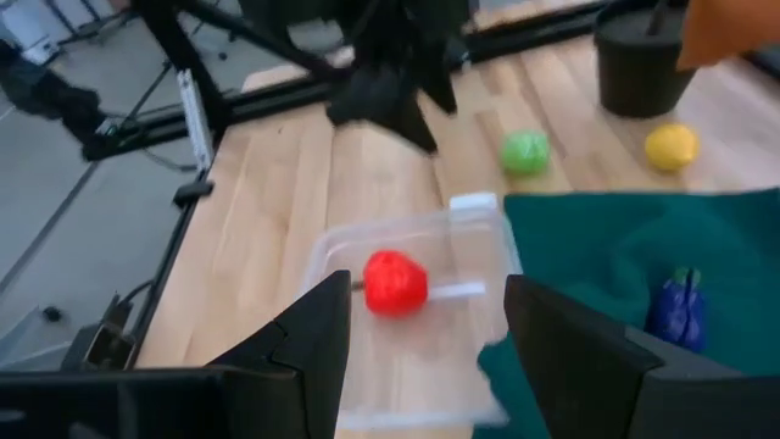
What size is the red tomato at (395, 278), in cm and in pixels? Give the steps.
Physical size: about 5.4 cm
Edge pixels: (395, 251), (395, 316)
Apparent size = 316 - 251 = 65 px
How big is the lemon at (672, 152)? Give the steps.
Physical size: about 4.4 cm
Edge pixels: (672, 124), (672, 170)
Apparent size = 170 - 124 = 46 px
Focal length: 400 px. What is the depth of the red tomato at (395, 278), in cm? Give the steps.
Depth = focal length * physical size / apparent size = 400 * 5.4 / 65 = 33.2 cm
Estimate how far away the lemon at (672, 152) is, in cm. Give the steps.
Depth = focal length * physical size / apparent size = 400 * 4.4 / 46 = 38.3 cm
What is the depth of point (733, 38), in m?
0.227
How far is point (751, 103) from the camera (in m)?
0.432
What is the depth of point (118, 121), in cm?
72.6
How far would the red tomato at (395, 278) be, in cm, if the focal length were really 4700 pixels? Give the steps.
Depth = focal length * physical size / apparent size = 4700 * 5.4 / 65 = 390.5 cm
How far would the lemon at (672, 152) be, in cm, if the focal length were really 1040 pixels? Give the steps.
Depth = focal length * physical size / apparent size = 1040 * 4.4 / 46 = 99.5 cm
